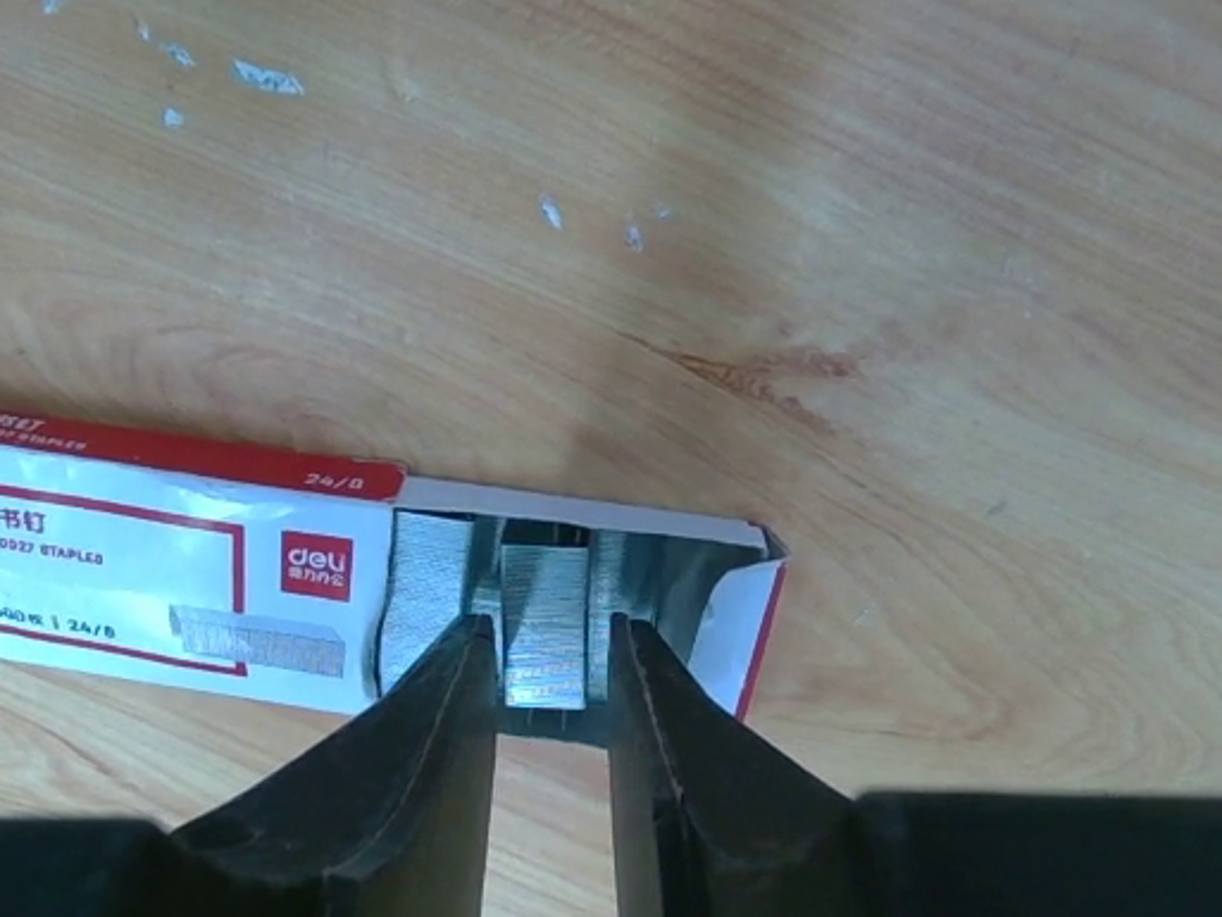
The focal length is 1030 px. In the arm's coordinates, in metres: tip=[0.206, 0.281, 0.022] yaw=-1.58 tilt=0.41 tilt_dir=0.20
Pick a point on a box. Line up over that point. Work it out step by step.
Box: at (227, 568)
Where the gripper would land: (508, 644)
Error right in the image ≈ -0.039 m
Error up in the image ≈ 0.014 m
Image right, in the arm's axes = (cos(yaw), sin(yaw)) = (cos(-1.58), sin(-1.58)) = (-0.009, -1.000)
Image up, in the arm's axes = (-sin(yaw), cos(yaw)) = (1.000, -0.009)
Move = error right * image right + error up * image up = -0.039 * (-0.009, -1.000) + 0.014 * (1.000, -0.009) = (0.014, 0.039) m
Target = tip + move = (0.206, 0.281) + (0.014, 0.039) = (0.220, 0.320) m
Length of the move = sqrt(0.014^2 + 0.039^2) = 0.041 m
Lined up already (within 0.02 m)? 0.041 >= 0.02, so no
